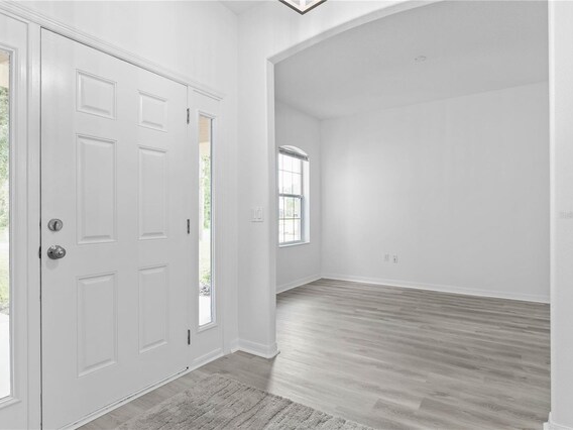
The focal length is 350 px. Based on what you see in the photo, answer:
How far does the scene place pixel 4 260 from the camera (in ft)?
5.52

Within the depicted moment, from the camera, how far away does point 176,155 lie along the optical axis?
8.37 feet

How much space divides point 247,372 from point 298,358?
48 centimetres

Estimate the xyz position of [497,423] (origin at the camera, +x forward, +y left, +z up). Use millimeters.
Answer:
(2050, -1196, -1182)

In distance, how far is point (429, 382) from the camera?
254 centimetres

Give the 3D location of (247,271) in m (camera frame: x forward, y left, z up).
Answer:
(3.09, 0.35, -0.49)

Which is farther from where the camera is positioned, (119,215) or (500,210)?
(500,210)

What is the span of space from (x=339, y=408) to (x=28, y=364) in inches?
68.7

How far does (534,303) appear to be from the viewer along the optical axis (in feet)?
15.8

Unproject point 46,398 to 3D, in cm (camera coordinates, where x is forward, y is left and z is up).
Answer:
(180, 126, -96)

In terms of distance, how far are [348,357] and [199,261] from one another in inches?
57.8

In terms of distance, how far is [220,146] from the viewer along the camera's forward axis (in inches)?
116

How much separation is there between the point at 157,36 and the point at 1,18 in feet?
3.15

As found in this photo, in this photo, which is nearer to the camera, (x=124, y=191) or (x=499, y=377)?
(x=124, y=191)

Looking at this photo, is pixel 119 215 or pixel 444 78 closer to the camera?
pixel 119 215

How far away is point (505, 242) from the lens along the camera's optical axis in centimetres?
512

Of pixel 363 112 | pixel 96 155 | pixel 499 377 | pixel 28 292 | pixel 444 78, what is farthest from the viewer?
pixel 363 112

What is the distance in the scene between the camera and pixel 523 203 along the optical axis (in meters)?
5.00

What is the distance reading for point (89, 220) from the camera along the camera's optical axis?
6.59ft

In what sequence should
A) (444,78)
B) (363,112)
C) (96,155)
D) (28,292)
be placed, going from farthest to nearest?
(363,112)
(444,78)
(96,155)
(28,292)

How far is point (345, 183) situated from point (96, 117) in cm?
483

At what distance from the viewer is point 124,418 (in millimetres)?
2020

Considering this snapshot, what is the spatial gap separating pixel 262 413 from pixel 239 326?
43.0 inches
